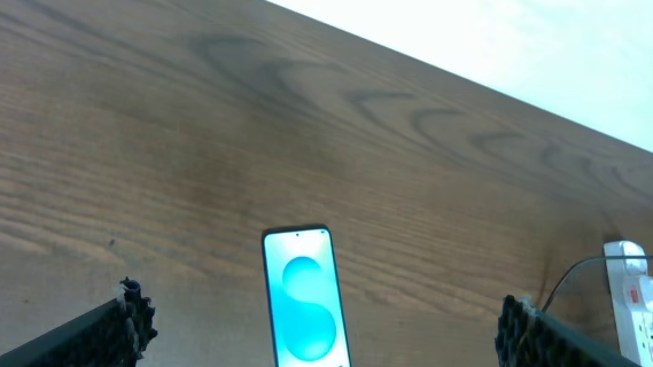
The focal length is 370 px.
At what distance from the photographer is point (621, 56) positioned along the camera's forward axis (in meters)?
0.505

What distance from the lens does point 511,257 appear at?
1.642 ft

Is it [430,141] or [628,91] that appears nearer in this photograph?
[430,141]

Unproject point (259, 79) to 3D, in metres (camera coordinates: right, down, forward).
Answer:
(-0.078, -0.122, 0.440)

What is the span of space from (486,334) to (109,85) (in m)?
0.506

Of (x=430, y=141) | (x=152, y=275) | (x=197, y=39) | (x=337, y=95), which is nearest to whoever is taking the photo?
(x=152, y=275)

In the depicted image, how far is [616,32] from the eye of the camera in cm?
46.8

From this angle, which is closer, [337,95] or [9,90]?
[9,90]

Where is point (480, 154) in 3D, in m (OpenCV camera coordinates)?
(0.222, -0.042, 0.537)

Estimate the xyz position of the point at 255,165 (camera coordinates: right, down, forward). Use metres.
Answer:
(-0.077, -0.019, 0.406)

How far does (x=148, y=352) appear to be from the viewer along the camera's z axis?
317 millimetres

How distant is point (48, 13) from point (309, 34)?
28.2 cm

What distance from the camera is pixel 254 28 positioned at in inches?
18.10

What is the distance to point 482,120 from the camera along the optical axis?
0.561m

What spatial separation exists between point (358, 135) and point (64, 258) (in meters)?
0.329

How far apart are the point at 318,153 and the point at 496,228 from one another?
0.268m

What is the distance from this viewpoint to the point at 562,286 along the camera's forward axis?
1.703 ft

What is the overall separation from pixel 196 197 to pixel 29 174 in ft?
0.467

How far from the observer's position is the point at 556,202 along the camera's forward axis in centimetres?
56.7

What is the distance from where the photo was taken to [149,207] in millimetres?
354

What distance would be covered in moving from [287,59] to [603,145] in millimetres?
581

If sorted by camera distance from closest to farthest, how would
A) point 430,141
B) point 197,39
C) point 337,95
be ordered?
point 197,39
point 337,95
point 430,141

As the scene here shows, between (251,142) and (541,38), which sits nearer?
(251,142)
